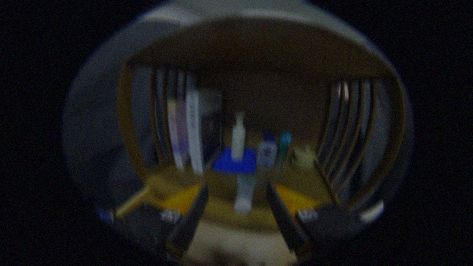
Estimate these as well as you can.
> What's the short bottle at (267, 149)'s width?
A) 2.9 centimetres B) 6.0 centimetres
B) 6.0 centimetres
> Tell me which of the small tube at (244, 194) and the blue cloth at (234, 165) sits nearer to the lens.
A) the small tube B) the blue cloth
A) the small tube
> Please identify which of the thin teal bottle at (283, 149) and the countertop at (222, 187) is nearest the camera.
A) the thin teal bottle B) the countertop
B) the countertop
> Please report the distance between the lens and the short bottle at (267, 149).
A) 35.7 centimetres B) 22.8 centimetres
A) 35.7 centimetres
